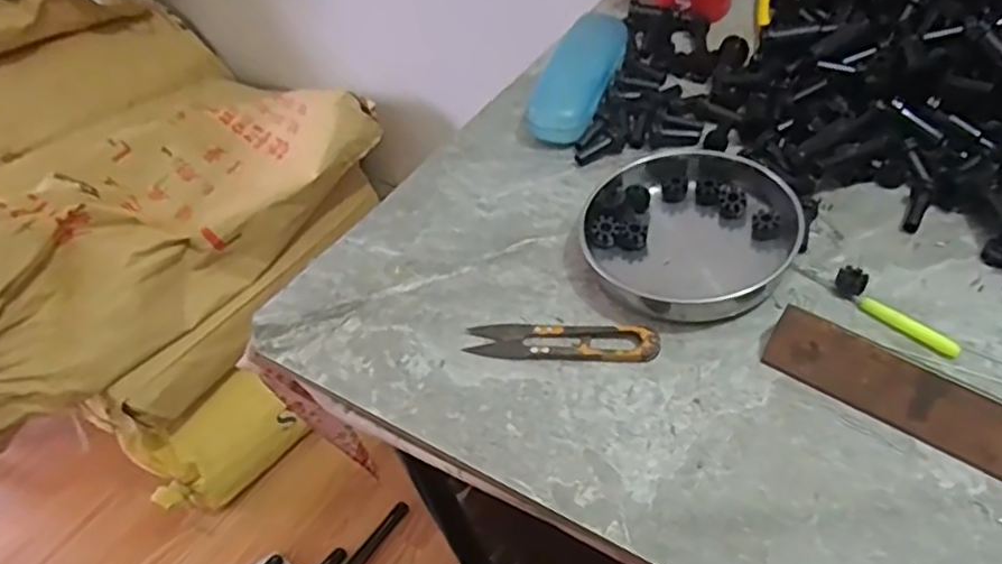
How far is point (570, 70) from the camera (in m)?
0.565
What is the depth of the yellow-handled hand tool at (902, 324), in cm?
43.2
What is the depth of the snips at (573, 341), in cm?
43.2
